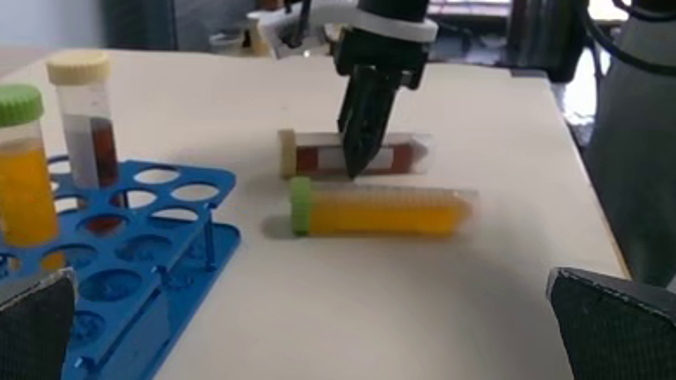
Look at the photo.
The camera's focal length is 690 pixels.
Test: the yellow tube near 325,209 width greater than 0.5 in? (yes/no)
yes

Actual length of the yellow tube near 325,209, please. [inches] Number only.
4.5

